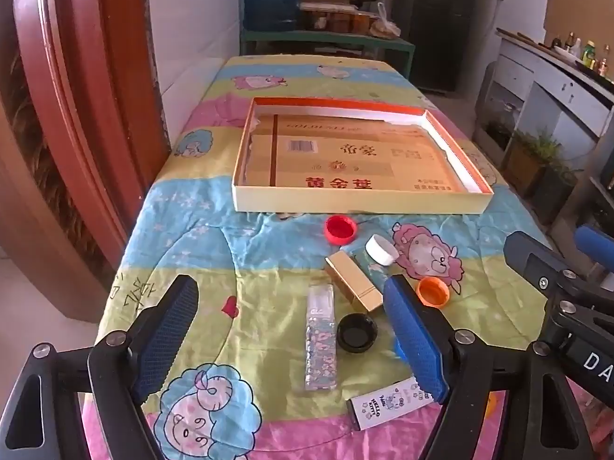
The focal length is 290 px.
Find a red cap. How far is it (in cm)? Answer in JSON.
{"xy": [340, 230], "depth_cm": 28.1}
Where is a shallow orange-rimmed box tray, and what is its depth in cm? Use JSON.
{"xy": [325, 156], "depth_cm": 36.3}
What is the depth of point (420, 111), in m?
0.45
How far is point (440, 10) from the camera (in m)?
1.71
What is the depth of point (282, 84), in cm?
58.6
